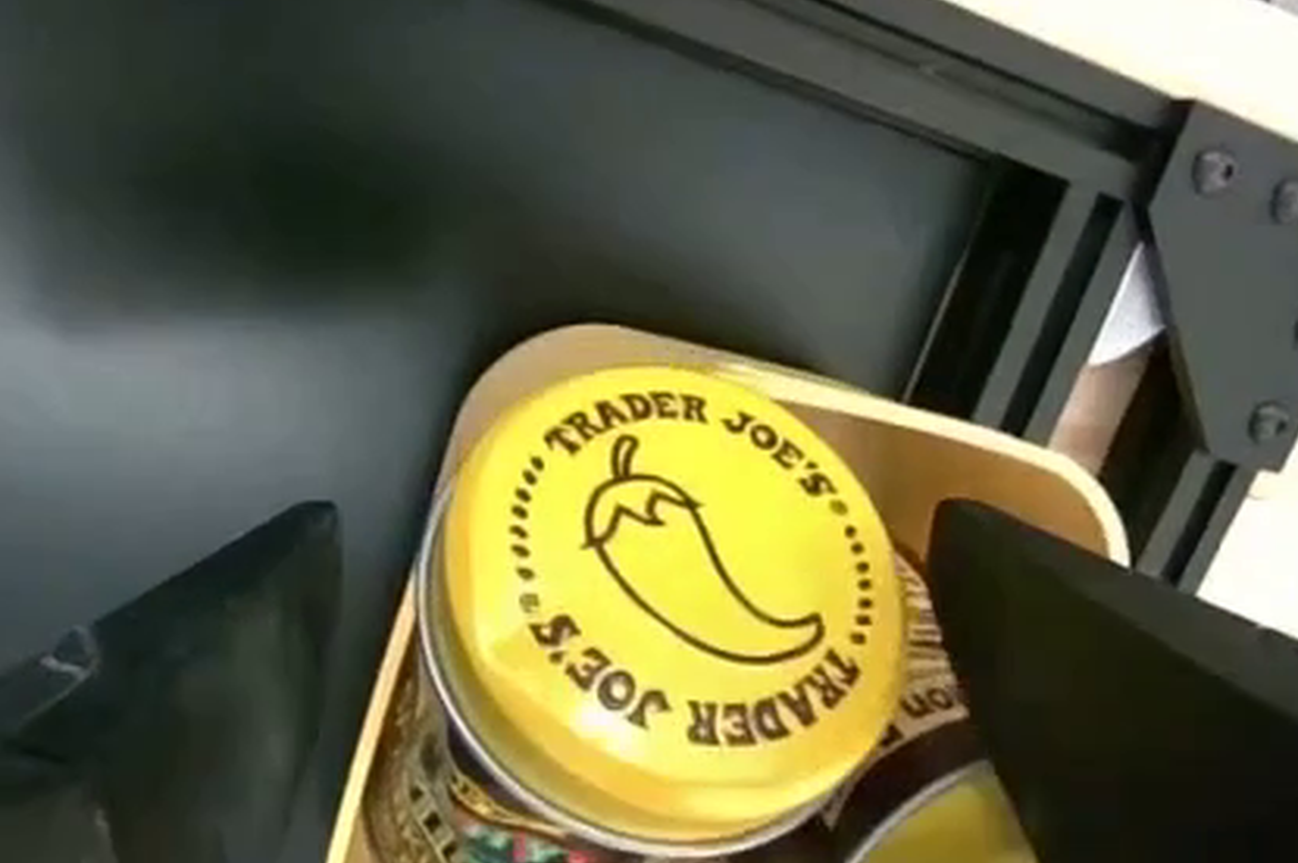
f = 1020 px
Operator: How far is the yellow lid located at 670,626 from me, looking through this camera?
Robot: About 9.2 cm.
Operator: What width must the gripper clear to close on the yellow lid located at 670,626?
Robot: About 4.5 cm.
